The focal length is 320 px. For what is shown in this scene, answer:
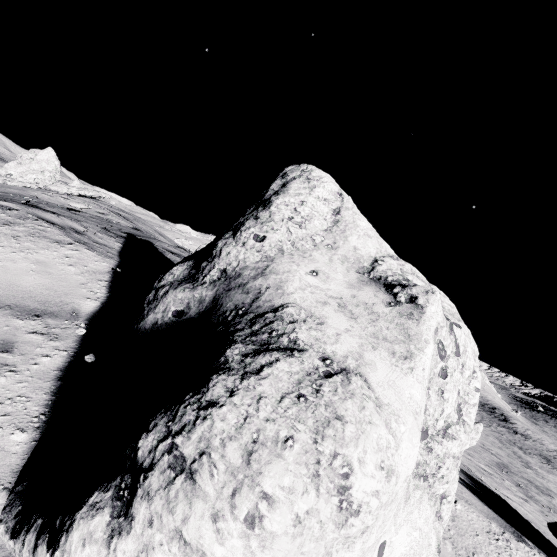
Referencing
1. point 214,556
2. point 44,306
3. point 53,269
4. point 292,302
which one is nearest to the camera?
point 214,556

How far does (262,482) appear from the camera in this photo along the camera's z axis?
42.5 inches

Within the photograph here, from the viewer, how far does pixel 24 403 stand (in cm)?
237

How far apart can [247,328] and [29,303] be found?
3266 mm

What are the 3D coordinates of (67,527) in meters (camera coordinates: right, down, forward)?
(-0.80, 0.94, 1.21)

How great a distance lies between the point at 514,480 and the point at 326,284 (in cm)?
4255

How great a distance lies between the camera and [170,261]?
859 centimetres

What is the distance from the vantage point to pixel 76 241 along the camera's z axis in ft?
17.9

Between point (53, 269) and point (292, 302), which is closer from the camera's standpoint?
point (292, 302)

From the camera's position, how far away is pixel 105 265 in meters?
4.99

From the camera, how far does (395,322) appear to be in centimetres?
179

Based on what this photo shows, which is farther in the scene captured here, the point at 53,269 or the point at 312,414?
the point at 53,269

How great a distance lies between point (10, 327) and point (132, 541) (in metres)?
3.07

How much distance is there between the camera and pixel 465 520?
11.2 feet

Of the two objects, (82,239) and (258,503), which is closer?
(258,503)

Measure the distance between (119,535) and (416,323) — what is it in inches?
63.0

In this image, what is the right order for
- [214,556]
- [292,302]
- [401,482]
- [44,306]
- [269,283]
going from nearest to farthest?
[214,556] → [401,482] → [292,302] → [269,283] → [44,306]

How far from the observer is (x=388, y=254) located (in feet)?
7.90

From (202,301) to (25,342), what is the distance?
2.15 m

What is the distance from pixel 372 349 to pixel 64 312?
3.63m

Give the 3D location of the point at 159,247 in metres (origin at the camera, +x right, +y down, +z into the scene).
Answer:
(-3.58, -0.94, 9.43)

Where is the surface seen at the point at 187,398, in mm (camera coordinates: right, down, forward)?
(-390, 510, 1366)

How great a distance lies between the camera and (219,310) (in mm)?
2043
